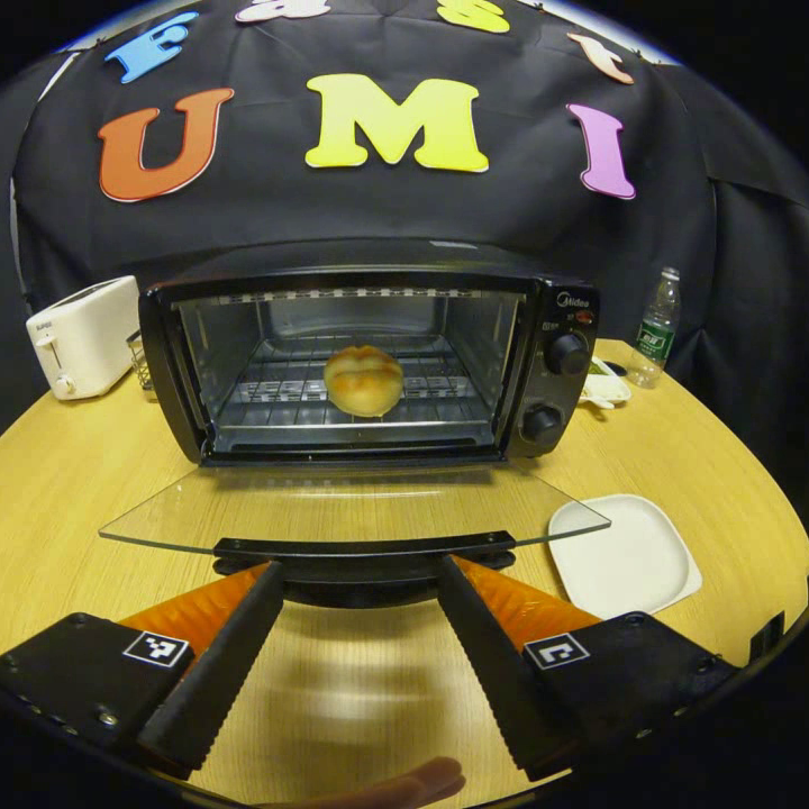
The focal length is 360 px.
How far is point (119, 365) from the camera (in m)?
0.471
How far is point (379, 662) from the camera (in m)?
0.170
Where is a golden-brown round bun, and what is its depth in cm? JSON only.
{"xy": [360, 372], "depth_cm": 28.7}
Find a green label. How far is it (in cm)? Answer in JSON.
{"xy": [655, 335], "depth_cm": 39.0}
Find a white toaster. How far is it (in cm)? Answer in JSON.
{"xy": [81, 329], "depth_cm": 36.9}
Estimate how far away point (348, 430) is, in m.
0.307
